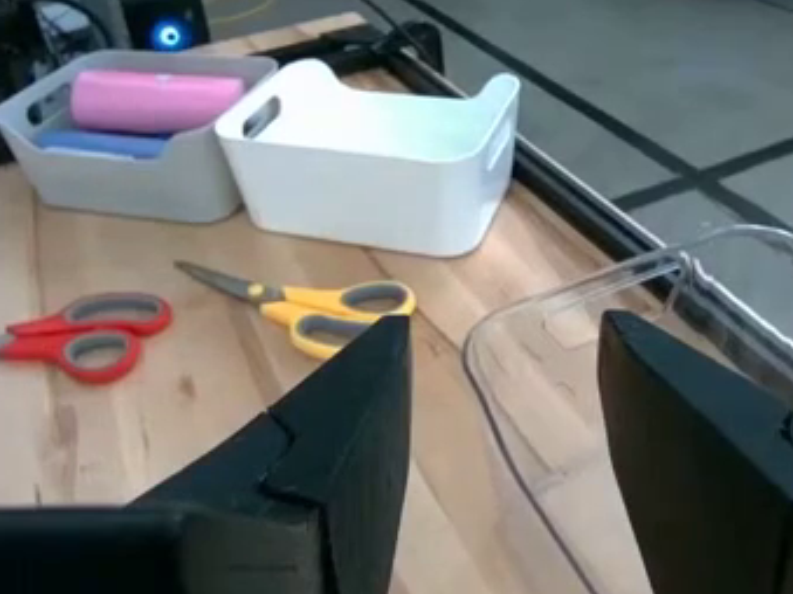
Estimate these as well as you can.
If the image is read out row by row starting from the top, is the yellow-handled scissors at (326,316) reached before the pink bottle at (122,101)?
no
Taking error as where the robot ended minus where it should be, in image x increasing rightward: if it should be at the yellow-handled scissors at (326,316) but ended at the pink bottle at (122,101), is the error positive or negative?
negative
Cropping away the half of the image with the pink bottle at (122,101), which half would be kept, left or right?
right
